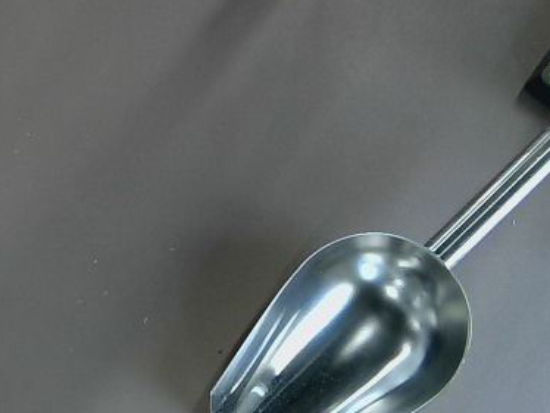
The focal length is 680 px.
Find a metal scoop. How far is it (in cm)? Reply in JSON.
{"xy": [341, 353], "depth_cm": 36.5}
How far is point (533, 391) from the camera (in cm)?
39.0
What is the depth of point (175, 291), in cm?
38.4
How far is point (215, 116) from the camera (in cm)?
39.9
